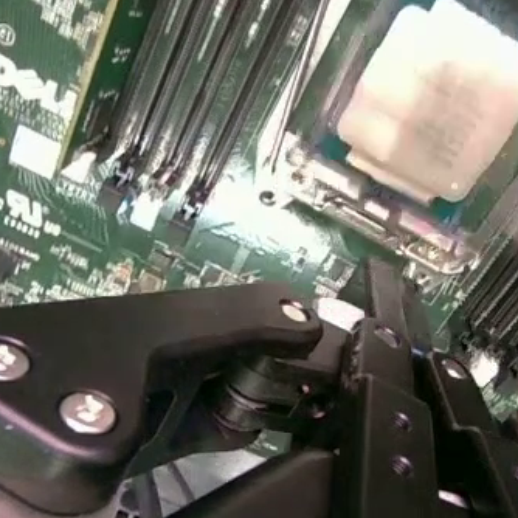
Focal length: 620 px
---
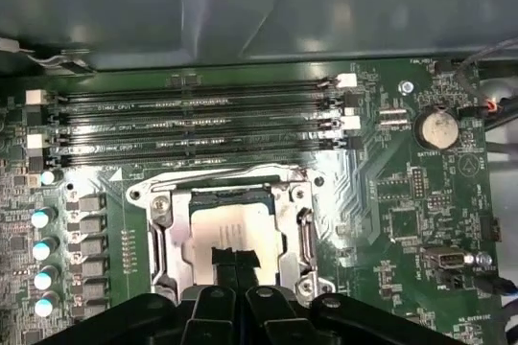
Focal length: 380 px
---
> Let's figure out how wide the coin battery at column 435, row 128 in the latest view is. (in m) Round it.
0.02m
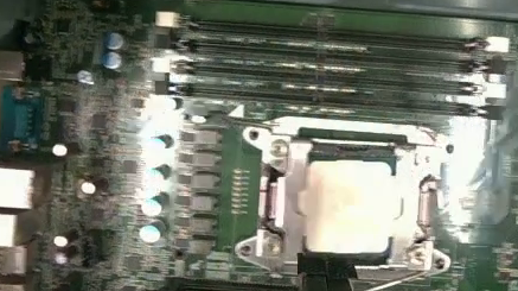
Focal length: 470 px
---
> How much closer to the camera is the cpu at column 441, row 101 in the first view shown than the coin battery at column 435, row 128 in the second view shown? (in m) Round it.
0.03m
